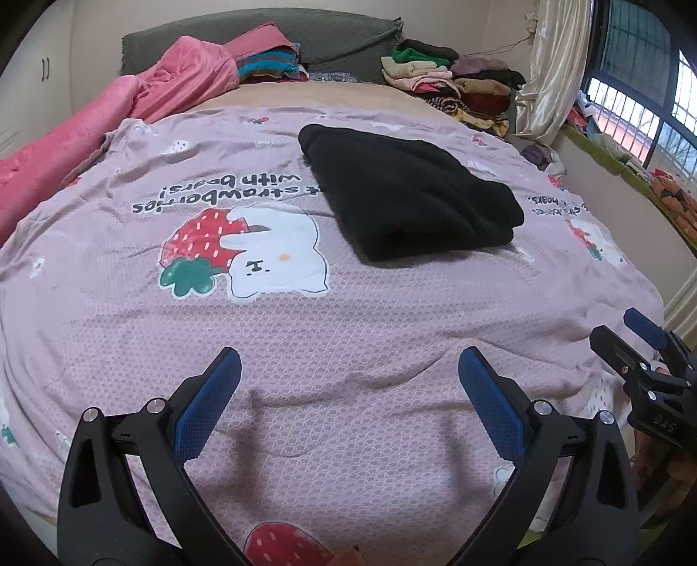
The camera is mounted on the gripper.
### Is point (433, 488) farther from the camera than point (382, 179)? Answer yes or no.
No

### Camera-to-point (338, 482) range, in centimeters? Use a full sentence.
The camera's distance to point (338, 482) comes out to 10.7 centimetres.

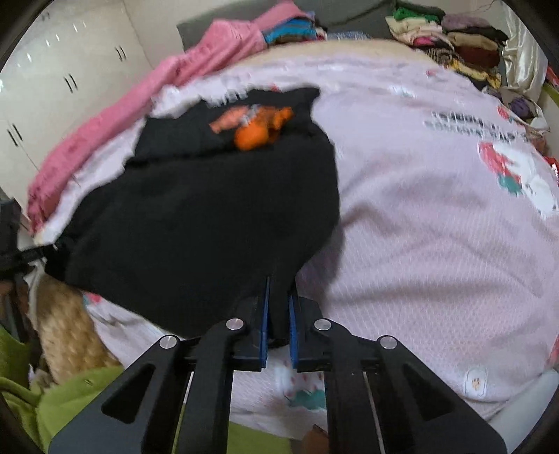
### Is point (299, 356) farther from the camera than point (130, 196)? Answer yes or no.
No

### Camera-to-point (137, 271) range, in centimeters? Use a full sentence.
The camera's distance to point (137, 271) comes out to 17.4 centimetres.

